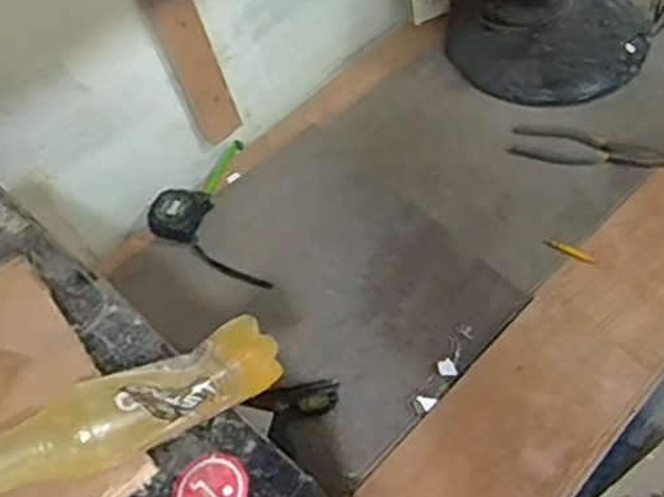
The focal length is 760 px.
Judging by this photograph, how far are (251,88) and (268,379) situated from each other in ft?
1.987

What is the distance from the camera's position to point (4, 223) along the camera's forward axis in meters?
0.665

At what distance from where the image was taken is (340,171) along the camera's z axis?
100.4cm

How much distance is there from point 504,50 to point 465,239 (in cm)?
30.0

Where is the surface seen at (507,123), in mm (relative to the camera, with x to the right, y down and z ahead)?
(237, -168, 998)

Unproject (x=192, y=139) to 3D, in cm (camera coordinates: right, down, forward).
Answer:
(-18.2, -14.5, 102.0)

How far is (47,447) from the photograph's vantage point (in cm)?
45.9

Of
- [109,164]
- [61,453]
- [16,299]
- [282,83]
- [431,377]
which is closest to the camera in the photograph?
[61,453]

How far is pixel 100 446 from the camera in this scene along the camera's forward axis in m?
0.470

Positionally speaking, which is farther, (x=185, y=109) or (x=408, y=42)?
(x=408, y=42)

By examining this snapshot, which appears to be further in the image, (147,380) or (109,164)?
(109,164)

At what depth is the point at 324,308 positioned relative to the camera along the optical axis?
897 mm

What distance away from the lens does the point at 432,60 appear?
1.085 meters

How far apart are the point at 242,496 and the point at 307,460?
0.333 m

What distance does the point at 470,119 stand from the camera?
3.327ft

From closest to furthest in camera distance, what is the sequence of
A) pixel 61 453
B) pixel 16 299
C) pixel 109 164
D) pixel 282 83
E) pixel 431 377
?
pixel 61 453
pixel 16 299
pixel 431 377
pixel 109 164
pixel 282 83

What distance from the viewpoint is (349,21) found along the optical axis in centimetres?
108.2

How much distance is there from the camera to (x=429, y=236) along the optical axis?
3.050 feet

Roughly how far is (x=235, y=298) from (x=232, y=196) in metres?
0.154

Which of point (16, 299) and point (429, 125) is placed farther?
point (429, 125)

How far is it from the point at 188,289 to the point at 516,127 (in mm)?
467

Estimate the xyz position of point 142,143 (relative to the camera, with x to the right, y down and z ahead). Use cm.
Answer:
(-23.4, -13.2, 97.1)

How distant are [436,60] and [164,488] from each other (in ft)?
2.481
